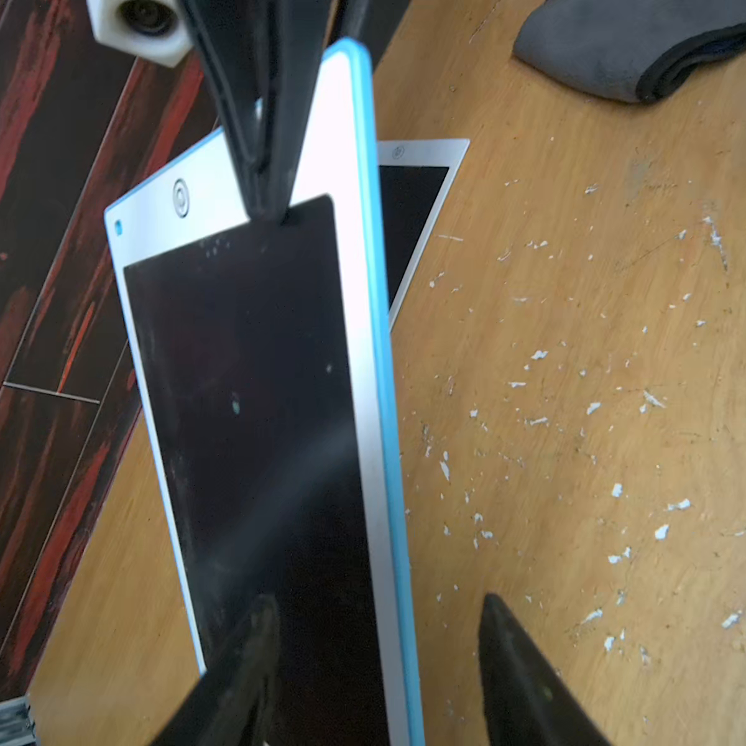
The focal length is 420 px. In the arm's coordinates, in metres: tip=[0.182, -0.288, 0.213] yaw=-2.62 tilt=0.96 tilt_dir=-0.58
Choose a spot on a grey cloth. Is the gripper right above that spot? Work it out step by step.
Grey cloth: at (649, 45)
Spot straight below the gripper: (400, 604)
Error right in the image ≈ 0.113 m
Error up in the image ≈ 0.302 m
Image right, in the arm's axes = (cos(yaw), sin(yaw)) = (cos(-2.62), sin(-2.62)) = (-0.867, -0.498)
Image up, in the arm's axes = (-sin(yaw), cos(yaw)) = (0.498, -0.867)
Move = error right · image right + error up · image up = 0.113 · (-0.867, -0.498) + 0.302 · (0.498, -0.867) = (0.052, -0.318) m
New position = tip + move = (0.182, -0.288) + (0.052, -0.318) = (0.234, -0.606) m
Length of the move = √(0.052² + (-0.318)²) = 0.322 m
Lined up (within 0.02 m)? 0.322 ≥ 0.02, so no
